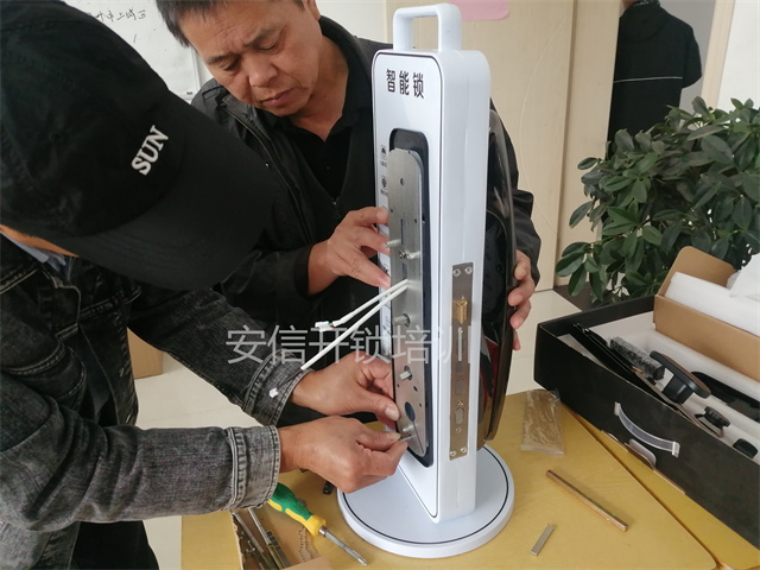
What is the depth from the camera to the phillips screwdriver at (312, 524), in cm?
70.5
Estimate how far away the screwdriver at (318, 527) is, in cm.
70.5
